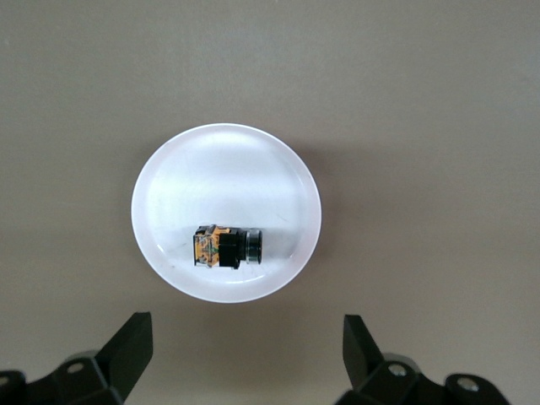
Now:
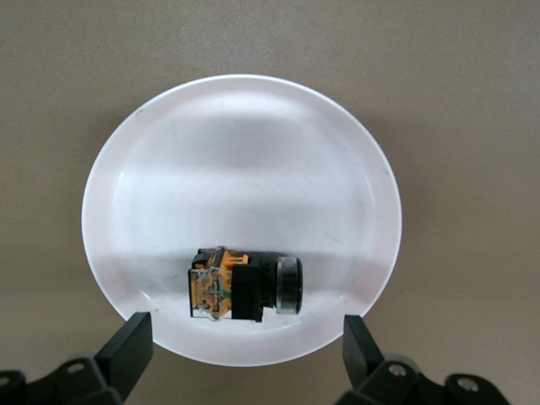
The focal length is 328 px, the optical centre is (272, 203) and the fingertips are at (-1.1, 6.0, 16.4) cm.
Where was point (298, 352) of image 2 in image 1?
[262, 292]
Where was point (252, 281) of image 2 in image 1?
[231, 243]
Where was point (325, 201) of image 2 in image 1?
[277, 195]
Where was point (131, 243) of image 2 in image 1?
[158, 222]
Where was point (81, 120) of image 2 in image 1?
[130, 149]
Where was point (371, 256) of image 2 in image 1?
[307, 230]
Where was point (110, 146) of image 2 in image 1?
[149, 164]
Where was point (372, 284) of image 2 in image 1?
[307, 247]
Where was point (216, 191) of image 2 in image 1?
[210, 189]
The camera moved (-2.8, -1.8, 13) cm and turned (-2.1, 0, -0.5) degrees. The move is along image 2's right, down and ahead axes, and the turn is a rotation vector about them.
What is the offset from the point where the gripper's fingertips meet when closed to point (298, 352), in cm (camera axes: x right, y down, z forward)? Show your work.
In image 1: (262, 292)
Lens distortion: small
Without the rotation = (262, 292) rotated by (2.1, 0, 0.5) degrees = (261, 279)
Shift in y = 279 - 352 = -73 px
Pixels from centre = 279 - 203 = 76 px
Depth = (focal length * move down - pixels from centre * move ahead) / shift = (328 * (-1.8) - 76 * 13) / (-73) = (-590.4 - 988) / (-73) = -1578.4 / (-73) = 21.6 cm
Right of the camera = (x - centre x) * depth / focal length = (298 - 272) * 21.6 / 328 = 1.7 cm
Down from the camera = (y - centre y) * depth / focal length = (352 - 203) * 21.6 / 328 = 9.8 cm
From the fingertips = (right, down, depth) - fingertips = (1.7, 9.8, 21.6) - (-1.1, 6.0, 16.4) = (2.8, 3.8, 5.2) cm
Would closing now pinch that exact spot? no
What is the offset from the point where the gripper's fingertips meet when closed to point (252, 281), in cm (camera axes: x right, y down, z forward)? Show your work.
In image 1: (231, 243)
Lens distortion: small
Without the rotation = (231, 243) rotated by (2.1, 0, 0.5) degrees = (231, 230)
Shift in y = 230 - 281 = -51 px
Pixels from centre = 230 - 203 = 27 px
Depth = (focal length * move down - pixels from centre * move ahead) / shift = (328 * (-1.8) - 27 * 13) / (-51) = (-590.4 - 351) / (-51) = -941.4 / (-51) = 18.5 cm
Right of the camera = (x - centre x) * depth / focal length = (252 - 272) * 18.5 / 328 = -1.1 cm
Down from the camera = (y - centre y) * depth / focal length = (281 - 203) * 18.5 / 328 = 4.4 cm
From the fingertips = (right, down, depth) - fingertips = (-1.1, 4.4, 18.5) - (-1.1, 6.0, 16.4) = (0.0, -1.6, 2.1) cm
Would closing now pinch that exact spot? no
